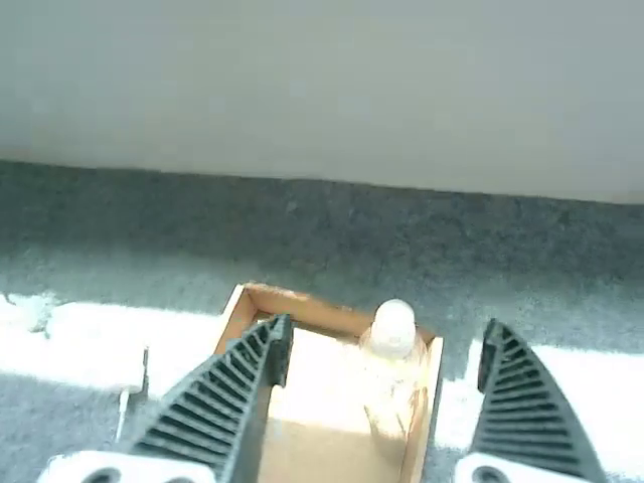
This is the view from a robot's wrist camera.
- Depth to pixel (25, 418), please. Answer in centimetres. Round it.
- Close to 33 centimetres.
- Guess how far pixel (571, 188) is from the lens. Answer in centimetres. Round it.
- I'd say 41 centimetres.
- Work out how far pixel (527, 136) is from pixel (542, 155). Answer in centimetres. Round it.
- It comes to 3 centimetres.
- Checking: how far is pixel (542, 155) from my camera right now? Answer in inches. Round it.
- 15 inches, roughly.
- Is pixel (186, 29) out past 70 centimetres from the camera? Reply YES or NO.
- NO
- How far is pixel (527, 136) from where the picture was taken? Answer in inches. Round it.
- Close to 14 inches.
